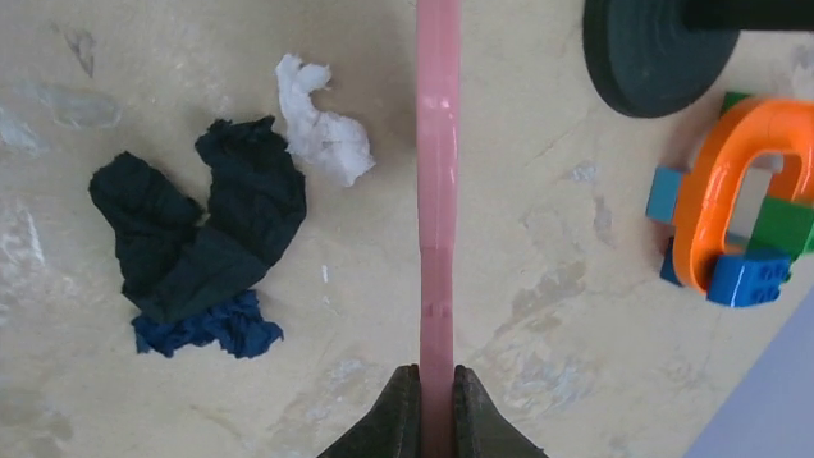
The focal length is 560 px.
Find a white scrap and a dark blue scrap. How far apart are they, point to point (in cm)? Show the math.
White scrap: pixel (325, 134), depth ≈ 23.6 cm
Dark blue scrap: pixel (231, 325), depth ≈ 23.7 cm
Gap across the image ≈ 9.1 cm
Depth gap = 23.7 − 23.6 = 0.1 cm
Straight-line distance = √(gap across the image² + depth gap²) = √(9.1² + 0.1²) = 9.1 cm
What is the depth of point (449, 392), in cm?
12.3
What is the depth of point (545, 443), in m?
0.413
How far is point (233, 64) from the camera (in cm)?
21.1
